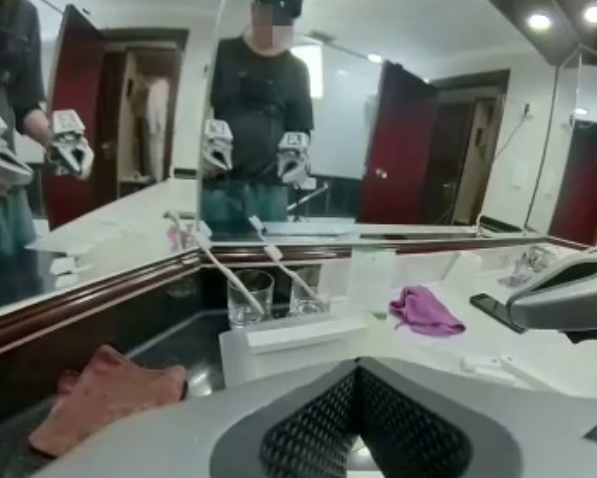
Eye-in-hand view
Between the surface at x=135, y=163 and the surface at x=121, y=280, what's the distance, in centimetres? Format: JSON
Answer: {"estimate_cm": 268}
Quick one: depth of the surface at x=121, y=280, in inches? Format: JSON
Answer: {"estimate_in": 13}
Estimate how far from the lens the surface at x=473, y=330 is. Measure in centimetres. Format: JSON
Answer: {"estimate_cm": 47}
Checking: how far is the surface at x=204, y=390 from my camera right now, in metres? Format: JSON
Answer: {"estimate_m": 0.32}
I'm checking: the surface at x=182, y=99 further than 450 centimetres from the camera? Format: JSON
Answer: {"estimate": false}
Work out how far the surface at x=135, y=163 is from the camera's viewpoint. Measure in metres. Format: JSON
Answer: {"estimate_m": 2.45}
